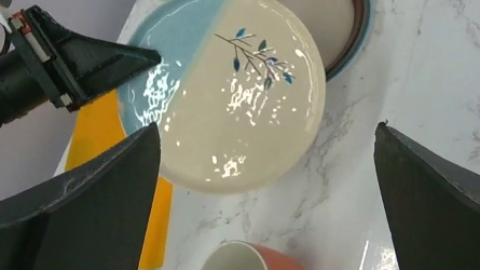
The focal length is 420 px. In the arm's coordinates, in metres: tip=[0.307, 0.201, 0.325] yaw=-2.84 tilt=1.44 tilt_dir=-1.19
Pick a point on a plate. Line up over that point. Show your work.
Plate: at (234, 93)
Going straight down, the gripper lands at: (452, 255)
Gap right in the picture ≈ -0.149 m
Gap up in the picture ≈ 0.149 m
Picture right, in the arm's axes = (cos(yaw), sin(yaw)) = (cos(-2.84), sin(-2.84)) = (-0.955, -0.297)
Picture up, in the arm's axes = (-sin(yaw), cos(yaw)) = (0.297, -0.955)
Move = gap right · picture right + gap up · picture up = -0.149 · (-0.955, -0.297) + 0.149 · (0.297, -0.955) = (0.187, -0.098) m
New position = tip + move = (0.307, 0.201) + (0.187, -0.098) = (0.494, 0.103) m
Distance to move = √(0.187² + (-0.098)²) = 0.211 m
Lined up to begin with (within 0.02 m)? 0.211 ≥ 0.02, so no
